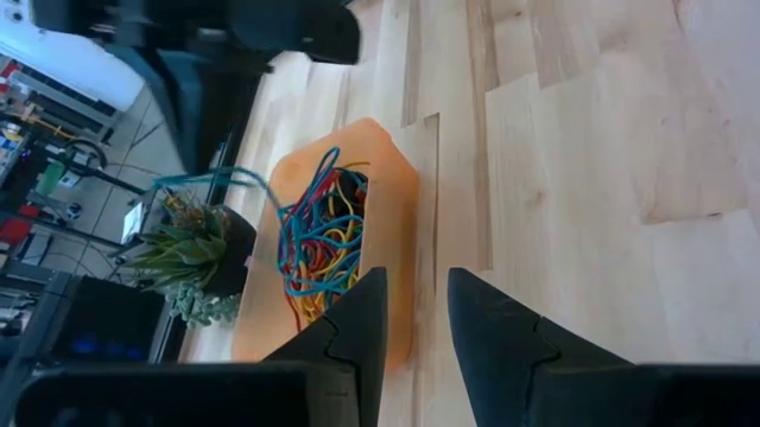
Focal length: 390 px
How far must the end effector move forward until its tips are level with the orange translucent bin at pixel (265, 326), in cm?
16.9 centimeters.
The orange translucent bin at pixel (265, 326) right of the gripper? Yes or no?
No.
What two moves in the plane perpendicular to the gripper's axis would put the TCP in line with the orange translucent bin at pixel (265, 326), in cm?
Left: 10.8 centimeters and down: 13.7 centimeters.
